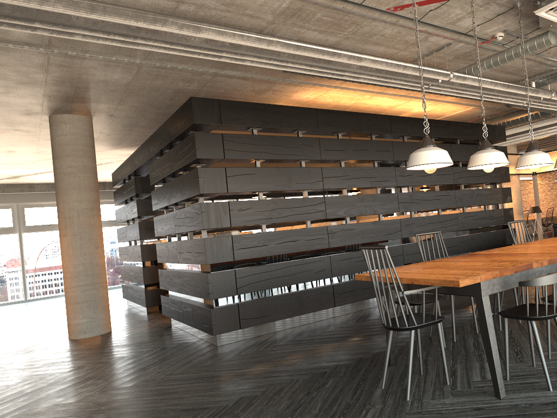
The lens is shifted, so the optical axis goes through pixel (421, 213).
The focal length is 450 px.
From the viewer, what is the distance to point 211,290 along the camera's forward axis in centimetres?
492

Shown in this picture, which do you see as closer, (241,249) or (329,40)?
(329,40)

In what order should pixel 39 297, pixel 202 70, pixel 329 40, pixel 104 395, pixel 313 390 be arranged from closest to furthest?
pixel 313 390
pixel 104 395
pixel 329 40
pixel 202 70
pixel 39 297

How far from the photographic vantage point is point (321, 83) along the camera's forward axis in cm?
602

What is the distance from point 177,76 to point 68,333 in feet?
13.1

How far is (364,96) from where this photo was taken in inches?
269

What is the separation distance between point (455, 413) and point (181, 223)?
4.40 m

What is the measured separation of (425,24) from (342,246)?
302cm

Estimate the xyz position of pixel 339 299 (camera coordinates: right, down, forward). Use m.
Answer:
(-1.08, 1.13, 5.94)

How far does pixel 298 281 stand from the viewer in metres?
5.59

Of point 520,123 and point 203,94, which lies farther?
point 520,123

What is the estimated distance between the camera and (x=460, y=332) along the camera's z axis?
4525mm

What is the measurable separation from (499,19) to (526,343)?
316cm

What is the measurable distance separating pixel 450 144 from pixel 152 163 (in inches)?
177

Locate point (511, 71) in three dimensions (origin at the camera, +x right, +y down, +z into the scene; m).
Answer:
(1.24, -1.99, 6.33)

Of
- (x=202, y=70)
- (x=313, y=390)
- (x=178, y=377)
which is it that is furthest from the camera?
(x=202, y=70)

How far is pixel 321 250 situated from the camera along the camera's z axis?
588cm

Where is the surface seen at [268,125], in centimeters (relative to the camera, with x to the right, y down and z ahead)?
(-186, -106, 547)

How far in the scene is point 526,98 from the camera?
6363mm

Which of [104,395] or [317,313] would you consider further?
[317,313]

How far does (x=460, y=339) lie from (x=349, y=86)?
384cm

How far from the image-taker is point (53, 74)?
4827mm

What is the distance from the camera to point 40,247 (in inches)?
485
